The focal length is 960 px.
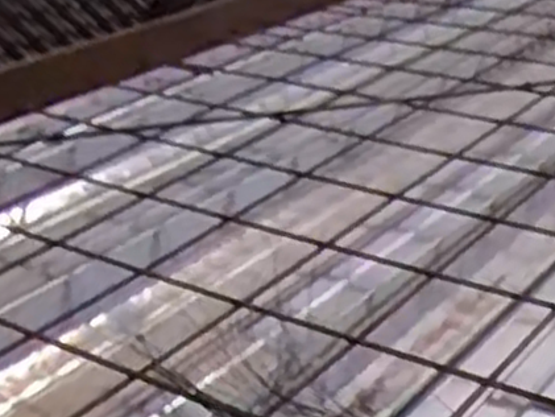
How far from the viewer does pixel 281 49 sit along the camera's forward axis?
1.822 meters

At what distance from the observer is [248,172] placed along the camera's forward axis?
1403mm

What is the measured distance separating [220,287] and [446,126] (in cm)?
52.7

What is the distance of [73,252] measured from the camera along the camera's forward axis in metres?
1.211

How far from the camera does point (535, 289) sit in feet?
3.531

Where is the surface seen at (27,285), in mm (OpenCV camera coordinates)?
(-287, 91, 1160)

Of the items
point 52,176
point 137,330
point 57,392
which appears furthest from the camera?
point 52,176

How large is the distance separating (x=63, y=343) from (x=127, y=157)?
52.0 centimetres

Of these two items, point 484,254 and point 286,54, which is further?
point 286,54

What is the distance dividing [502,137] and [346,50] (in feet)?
2.045

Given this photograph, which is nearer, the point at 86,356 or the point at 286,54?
the point at 86,356

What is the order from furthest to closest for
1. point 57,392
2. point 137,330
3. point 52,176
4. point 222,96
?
point 222,96, point 52,176, point 137,330, point 57,392

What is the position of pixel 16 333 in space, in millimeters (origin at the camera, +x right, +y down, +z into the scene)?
(-285, 139, 1101)

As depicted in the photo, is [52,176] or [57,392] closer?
[57,392]

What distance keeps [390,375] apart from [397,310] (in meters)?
0.094

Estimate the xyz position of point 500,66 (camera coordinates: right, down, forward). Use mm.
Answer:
(429, -274, 1828)

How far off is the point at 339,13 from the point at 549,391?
4.601 feet

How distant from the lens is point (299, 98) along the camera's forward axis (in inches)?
72.06

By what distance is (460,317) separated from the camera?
3.427ft

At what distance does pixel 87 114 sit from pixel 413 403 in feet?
2.927

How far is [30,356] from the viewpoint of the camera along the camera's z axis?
1085 mm

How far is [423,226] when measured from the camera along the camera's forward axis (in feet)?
3.914

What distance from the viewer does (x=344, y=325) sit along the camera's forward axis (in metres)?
1.019
